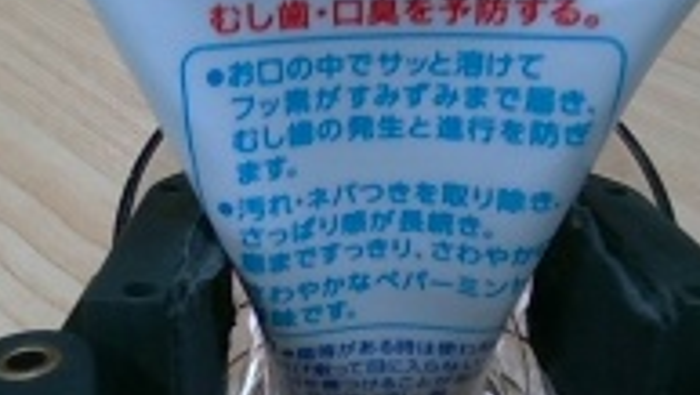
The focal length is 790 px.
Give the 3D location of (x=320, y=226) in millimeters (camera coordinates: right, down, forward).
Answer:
(-3, 3, 80)

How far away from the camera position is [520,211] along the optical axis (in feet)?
0.259

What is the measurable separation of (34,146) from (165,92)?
0.195 meters

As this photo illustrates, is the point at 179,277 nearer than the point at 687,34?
Yes

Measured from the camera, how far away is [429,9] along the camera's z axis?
0.068m

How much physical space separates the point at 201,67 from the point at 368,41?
0.015 metres

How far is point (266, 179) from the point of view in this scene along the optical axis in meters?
0.077

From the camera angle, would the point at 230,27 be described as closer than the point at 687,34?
Yes

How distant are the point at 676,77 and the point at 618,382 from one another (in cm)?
20.5

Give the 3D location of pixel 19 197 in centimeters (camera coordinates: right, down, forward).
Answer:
(-10.1, 0.0, 23.7)

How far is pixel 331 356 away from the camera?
0.293 feet

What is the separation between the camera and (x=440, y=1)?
6.8 cm

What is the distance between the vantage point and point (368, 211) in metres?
0.079

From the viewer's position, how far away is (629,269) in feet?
0.270

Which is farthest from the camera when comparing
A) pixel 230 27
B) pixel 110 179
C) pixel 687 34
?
pixel 687 34

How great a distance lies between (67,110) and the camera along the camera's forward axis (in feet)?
0.844

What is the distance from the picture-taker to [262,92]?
7.2 centimetres

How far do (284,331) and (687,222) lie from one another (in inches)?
6.89

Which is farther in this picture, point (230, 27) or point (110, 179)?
point (110, 179)

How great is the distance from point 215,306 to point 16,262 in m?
0.163

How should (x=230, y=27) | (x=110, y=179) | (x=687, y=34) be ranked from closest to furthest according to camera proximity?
1. (x=230, y=27)
2. (x=110, y=179)
3. (x=687, y=34)

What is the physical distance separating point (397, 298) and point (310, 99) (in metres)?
0.025

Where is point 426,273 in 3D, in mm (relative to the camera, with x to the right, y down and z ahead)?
(8, 8, 83)
